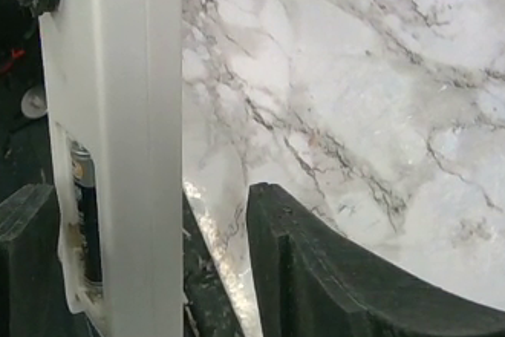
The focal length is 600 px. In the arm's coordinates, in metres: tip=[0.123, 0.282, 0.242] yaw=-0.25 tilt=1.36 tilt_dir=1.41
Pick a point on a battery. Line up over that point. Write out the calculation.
Battery: pixel (83, 167)
Going straight down, the gripper lands at: (152, 197)
Offset right in the image: about -0.009 m
Offset up in the image: about 0.003 m
Image right, in the arm's axes = (cos(yaw), sin(yaw)) = (cos(-0.25), sin(-0.25)) = (0.969, -0.247)
Image up, in the arm's axes = (-sin(yaw), cos(yaw)) = (0.247, 0.969)
Move = offset right * image right + offset up * image up = -0.009 * (0.969, -0.247) + 0.003 * (0.247, 0.969) = (-0.008, 0.005) m
Target = tip + move = (0.123, 0.282) + (-0.008, 0.005) = (0.115, 0.287) m
Distance to move = sqrt((-0.008)^2 + 0.005^2) = 0.009 m
Lined up before moving (within 0.02 m)? 0.009 < 0.02, so yes
